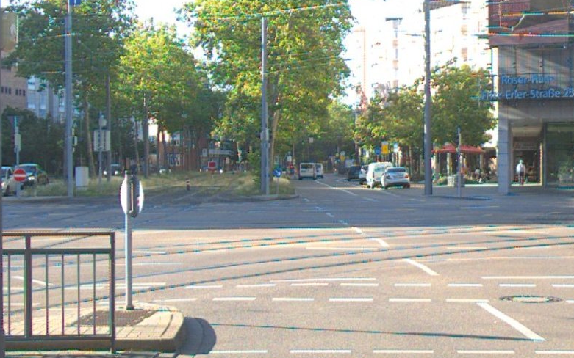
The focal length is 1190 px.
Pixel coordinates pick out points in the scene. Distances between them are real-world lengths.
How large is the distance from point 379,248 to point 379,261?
2.98 meters

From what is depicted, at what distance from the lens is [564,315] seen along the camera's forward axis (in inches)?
491

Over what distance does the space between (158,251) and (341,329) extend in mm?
11785

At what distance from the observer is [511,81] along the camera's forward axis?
62.4m

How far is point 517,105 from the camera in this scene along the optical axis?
63.6 meters

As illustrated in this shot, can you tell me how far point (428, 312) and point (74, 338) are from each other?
14.3ft

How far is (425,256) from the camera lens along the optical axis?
20.9 metres

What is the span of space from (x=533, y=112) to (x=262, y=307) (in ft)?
170

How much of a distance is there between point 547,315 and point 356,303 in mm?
2267

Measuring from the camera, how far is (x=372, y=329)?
37.7 feet

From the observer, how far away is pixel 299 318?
12294 millimetres

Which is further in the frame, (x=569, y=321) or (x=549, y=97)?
(x=549, y=97)

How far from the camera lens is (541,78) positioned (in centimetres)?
6154

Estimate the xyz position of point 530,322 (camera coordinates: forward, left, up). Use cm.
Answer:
(1192, -247, -139)

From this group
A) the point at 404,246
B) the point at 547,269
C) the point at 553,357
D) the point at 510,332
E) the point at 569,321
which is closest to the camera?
the point at 553,357

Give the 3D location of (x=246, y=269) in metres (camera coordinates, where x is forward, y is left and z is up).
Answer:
(18.64, 0.62, -1.35)

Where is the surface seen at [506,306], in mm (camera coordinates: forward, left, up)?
(13337, -2493, -1385)

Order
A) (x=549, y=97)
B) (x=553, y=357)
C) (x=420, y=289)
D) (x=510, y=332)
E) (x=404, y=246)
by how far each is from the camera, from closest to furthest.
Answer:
(x=553, y=357)
(x=510, y=332)
(x=420, y=289)
(x=404, y=246)
(x=549, y=97)

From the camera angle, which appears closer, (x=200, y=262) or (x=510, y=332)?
(x=510, y=332)

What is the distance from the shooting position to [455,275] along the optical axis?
16.9m

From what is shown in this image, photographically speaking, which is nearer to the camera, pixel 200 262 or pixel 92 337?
pixel 92 337

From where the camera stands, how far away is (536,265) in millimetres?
18347

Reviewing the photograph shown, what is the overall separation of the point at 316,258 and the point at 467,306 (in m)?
7.49
